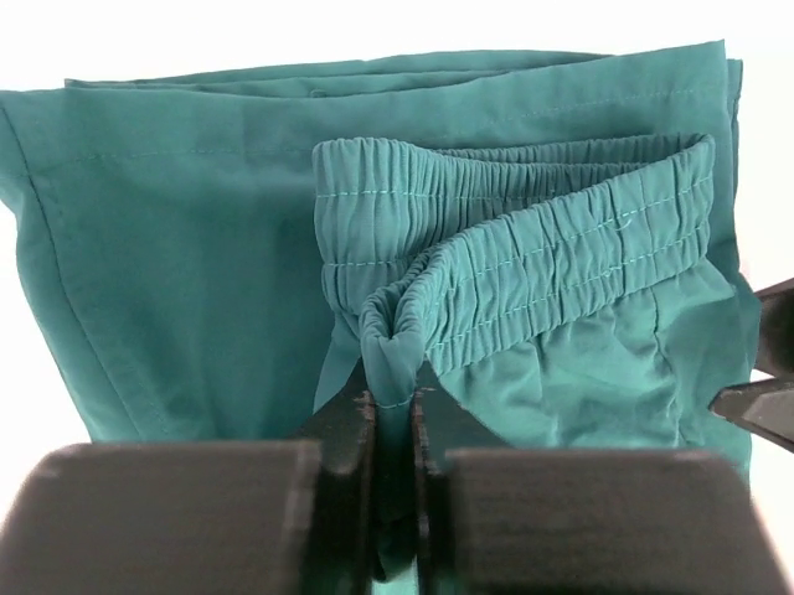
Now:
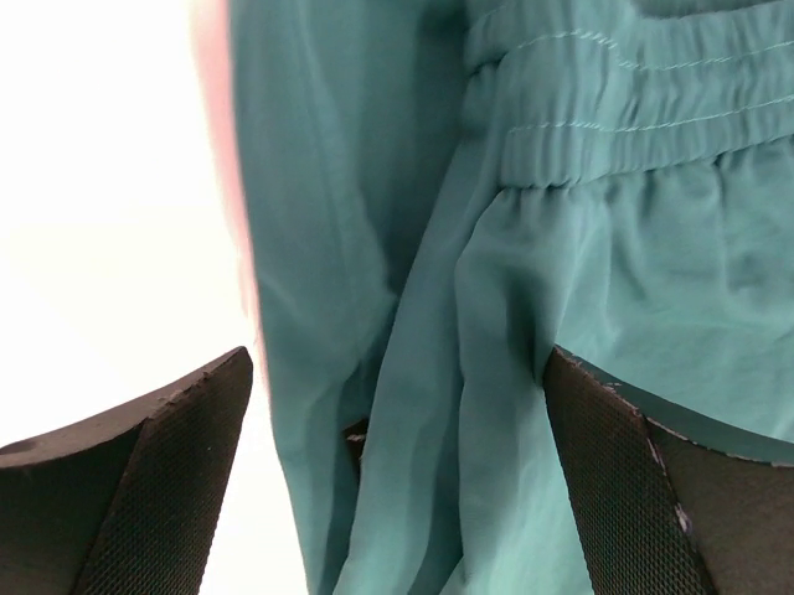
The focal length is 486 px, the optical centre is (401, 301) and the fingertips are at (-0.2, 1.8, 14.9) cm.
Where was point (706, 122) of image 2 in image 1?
[523, 310]
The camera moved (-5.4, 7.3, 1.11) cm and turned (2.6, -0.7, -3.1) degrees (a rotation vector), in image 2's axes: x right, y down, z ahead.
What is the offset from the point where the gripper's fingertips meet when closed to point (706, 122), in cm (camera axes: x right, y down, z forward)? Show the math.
In image 1: (523, 310)
Lens distortion: small
Corrected for the turn = (523, 310) rotated by (-2.6, 0.7, 3.1) degrees = (528, 339)
Parallax in y = 339 - 122 = 217 px
Pixels from centre = 339 - 301 = 38 px
Depth = (focal length * move down - pixels from centre * move ahead) / parallax = (486 * 7.3 - 38 * 1.11) / 217 = (3547.8 - 42.18) / 217 = 3505.62 / 217 = 16.2 cm
Right of the camera: about 10.3 cm
Down from the camera: about -6.1 cm
From the fingertips = (right, down, depth) - fingertips = (10.3, -6.1, 16.2) - (-0.2, 1.8, 14.9) = (10.5, -7.9, 1.3) cm
If I closed now, would that point be between the fingertips? no
